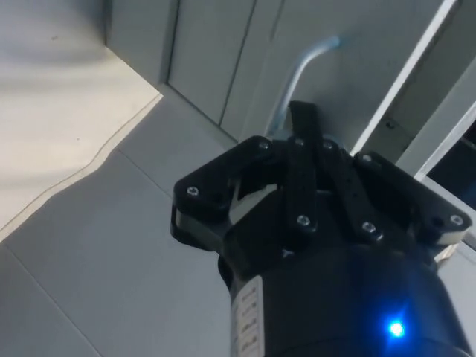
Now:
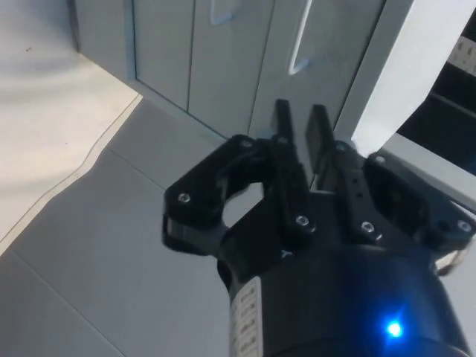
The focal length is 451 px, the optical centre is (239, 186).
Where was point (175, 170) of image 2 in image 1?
[175, 171]
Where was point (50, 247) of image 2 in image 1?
[36, 235]
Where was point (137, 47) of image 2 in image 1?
[173, 51]
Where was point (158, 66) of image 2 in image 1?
[194, 74]
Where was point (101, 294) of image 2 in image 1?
[84, 289]
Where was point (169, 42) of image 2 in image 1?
[212, 51]
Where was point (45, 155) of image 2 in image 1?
[55, 150]
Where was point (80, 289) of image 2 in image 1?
[63, 282]
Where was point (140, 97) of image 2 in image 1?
[160, 98]
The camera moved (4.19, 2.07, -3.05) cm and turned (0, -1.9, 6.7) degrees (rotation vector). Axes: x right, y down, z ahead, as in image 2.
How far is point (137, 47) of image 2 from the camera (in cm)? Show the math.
Match in image 1: (173, 51)
Lens distortion: small
With the camera's turn undone = (173, 51) rotated by (0, 1.9, -6.7) degrees = (173, 59)
Shift in x = 173 - 137 = 36 px
Pixels from centre = 173 - 239 = -66 px
Depth = (focal length * move right - pixels from centre * move ahead) / shift = (451 * 4.19 - (-66) * (-3.05)) / 36 = (1889.69 - 201.3) / 36 = 1688.39 / 36 = 46.9 cm
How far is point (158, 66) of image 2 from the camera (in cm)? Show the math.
Match in image 1: (194, 74)
Lens distortion: small
With the camera's turn undone = (194, 74) rotated by (0, 1.9, -6.7) degrees = (196, 79)
Shift in x = 196 - 158 = 38 px
Pixels from centre = 196 - 239 = -43 px
Depth = (focal length * move right - pixels from centre * move ahead) / shift = (451 * 4.19 - (-43) * (-3.05)) / 38 = (1889.69 - 131.15) / 38 = 1758.54 / 38 = 46.3 cm
